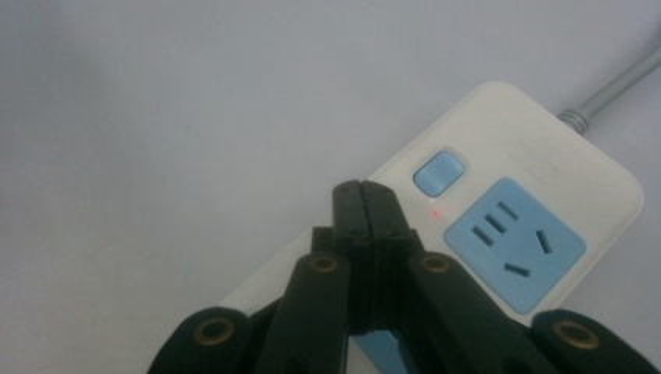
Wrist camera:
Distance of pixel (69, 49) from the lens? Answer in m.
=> 0.179 metres
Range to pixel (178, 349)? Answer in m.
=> 0.054 metres
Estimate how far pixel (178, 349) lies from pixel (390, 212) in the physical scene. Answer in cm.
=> 5.5 centimetres
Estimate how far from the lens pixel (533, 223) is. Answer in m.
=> 0.112 metres
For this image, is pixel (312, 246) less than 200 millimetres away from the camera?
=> yes
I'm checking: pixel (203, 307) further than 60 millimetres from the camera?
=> yes
